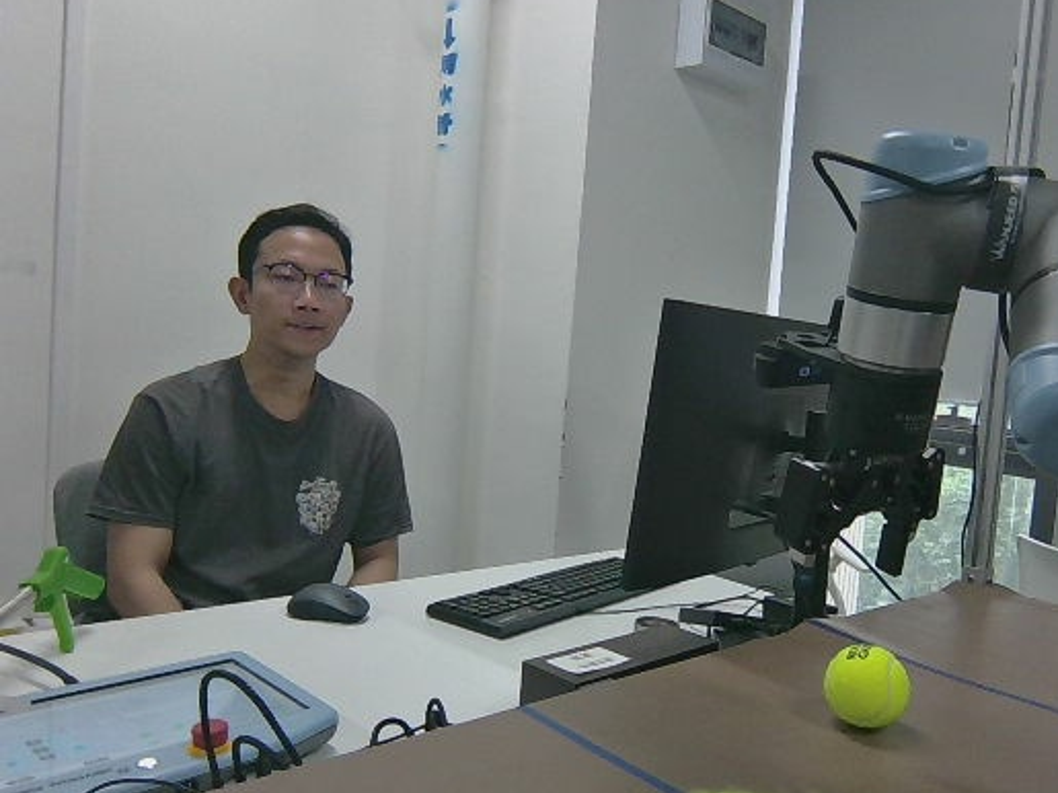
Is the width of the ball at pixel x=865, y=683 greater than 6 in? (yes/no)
no

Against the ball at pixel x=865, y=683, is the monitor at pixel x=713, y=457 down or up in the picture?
up

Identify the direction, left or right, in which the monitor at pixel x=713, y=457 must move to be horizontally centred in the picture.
left

